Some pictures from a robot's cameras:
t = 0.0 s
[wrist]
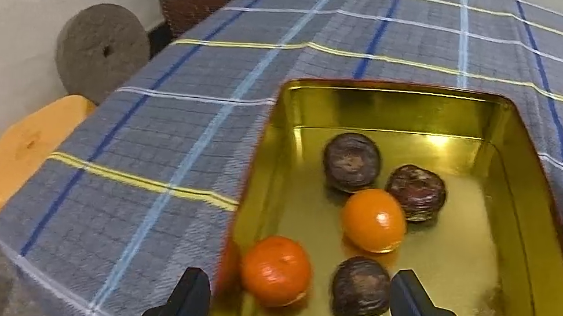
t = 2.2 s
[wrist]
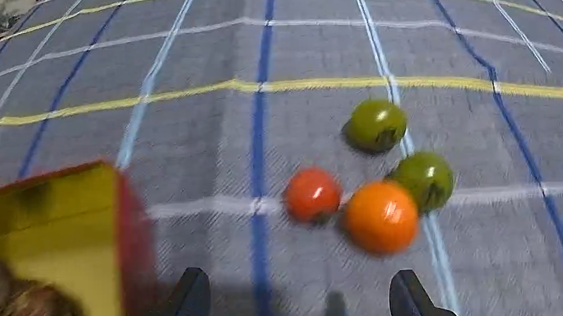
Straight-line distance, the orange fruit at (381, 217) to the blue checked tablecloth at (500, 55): 272 mm.
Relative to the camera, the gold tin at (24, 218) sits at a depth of 190 mm.
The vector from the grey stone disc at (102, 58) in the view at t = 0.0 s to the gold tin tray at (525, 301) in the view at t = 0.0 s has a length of 1596 mm.
